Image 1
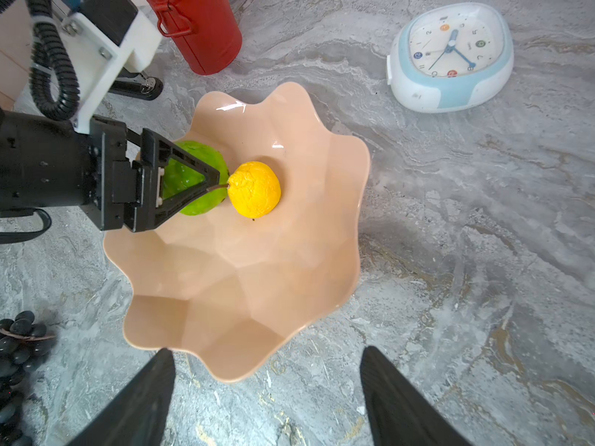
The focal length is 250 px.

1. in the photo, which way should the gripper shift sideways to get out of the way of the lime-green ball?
right
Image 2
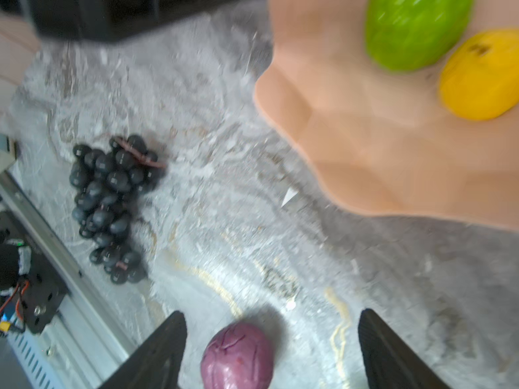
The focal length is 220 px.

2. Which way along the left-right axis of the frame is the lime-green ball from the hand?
right
